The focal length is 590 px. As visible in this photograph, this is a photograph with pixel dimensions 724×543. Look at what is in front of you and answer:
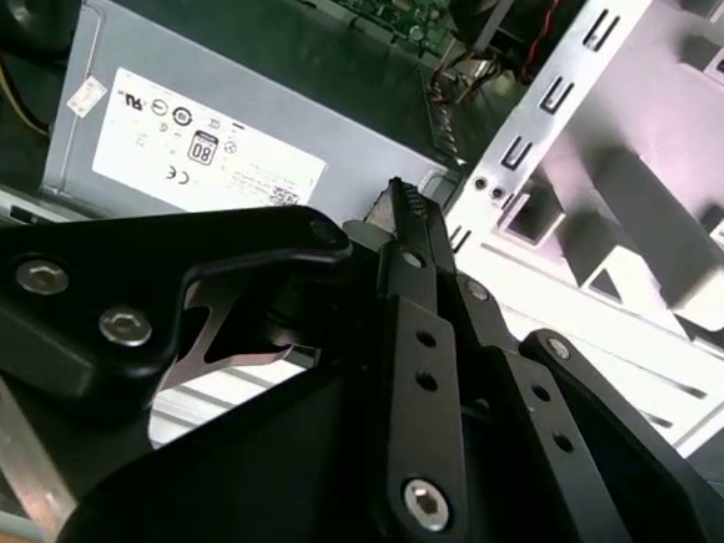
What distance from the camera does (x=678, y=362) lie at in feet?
1.510

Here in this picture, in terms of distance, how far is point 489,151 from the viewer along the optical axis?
192mm

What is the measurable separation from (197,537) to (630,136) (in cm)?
36.3

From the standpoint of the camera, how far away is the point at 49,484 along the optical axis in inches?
2.71

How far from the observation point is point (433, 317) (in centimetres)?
10.3

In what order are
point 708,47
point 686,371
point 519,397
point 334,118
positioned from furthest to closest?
point 686,371, point 708,47, point 334,118, point 519,397

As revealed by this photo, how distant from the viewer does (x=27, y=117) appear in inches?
10.78

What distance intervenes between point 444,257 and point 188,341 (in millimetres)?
63

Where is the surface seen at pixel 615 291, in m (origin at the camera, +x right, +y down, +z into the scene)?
(0.166, 0.013, 0.383)

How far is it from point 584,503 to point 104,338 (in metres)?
0.064

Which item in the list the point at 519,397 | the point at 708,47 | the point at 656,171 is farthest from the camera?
the point at 656,171

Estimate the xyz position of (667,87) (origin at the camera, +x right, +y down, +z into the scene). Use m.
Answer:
(0.179, -0.108, 0.337)

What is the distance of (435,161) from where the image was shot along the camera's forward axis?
209mm

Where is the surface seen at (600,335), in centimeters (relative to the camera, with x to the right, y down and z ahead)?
(18.3, 4.9, 44.8)

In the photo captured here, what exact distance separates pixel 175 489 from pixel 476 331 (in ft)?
0.213

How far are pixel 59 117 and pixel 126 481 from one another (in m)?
0.182

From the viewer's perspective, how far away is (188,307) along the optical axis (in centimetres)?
9.4

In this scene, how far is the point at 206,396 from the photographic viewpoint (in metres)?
0.479

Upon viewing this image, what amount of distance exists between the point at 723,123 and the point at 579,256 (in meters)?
0.115

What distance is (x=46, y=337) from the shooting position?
0.070 meters

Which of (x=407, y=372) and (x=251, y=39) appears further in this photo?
(x=251, y=39)

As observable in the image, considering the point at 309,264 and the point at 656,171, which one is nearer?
the point at 309,264

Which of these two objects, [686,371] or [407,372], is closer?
[407,372]
